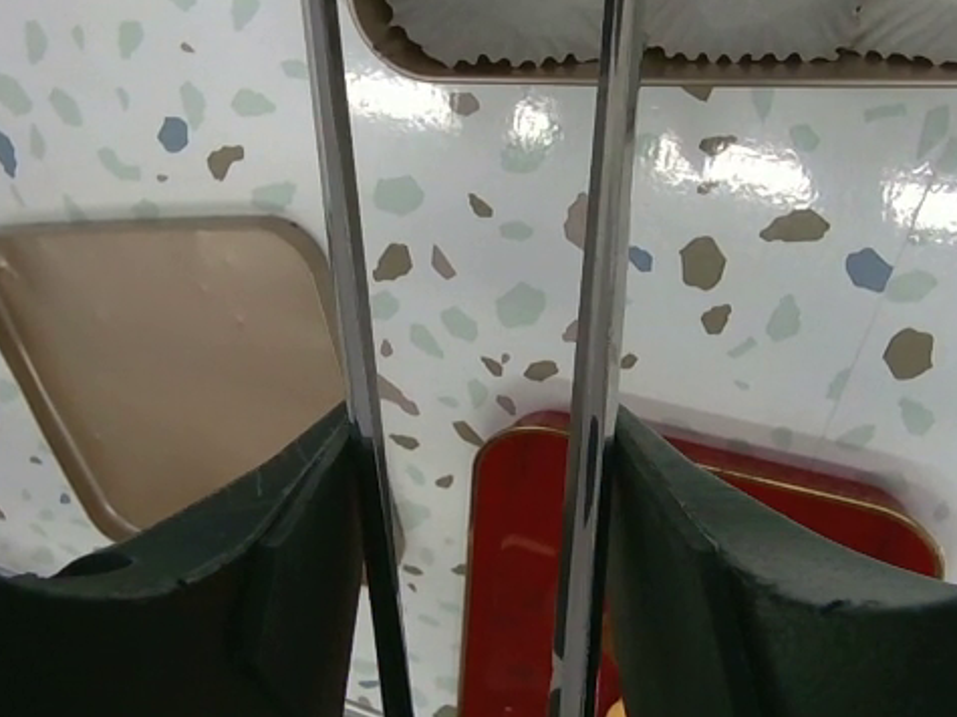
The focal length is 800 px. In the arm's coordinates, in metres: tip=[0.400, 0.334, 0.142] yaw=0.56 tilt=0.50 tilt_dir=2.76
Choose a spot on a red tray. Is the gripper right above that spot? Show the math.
Red tray: pixel (520, 466)
Where the gripper would land: (607, 206)
Error right in the picture ≈ -0.028 m
Error up in the picture ≈ -0.112 m
Picture right, in the arm's axes = (cos(yaw), sin(yaw)) = (cos(0.56), sin(0.56)) = (0.847, 0.531)
Picture up, in the arm's axes = (-sin(yaw), cos(yaw)) = (-0.531, 0.847)
Move = error right × picture right + error up × picture up = -0.028 × (0.847, 0.531) + (-0.112) × (-0.531, 0.847) = (0.036, -0.110) m
Goal = tip + move = (0.400, 0.334) + (0.036, -0.110) = (0.436, 0.224) m
Length of the move = √(0.036² + (-0.110)²) = 0.116 m
Lined up (within 0.02 m)? 0.116 ≥ 0.02, so no
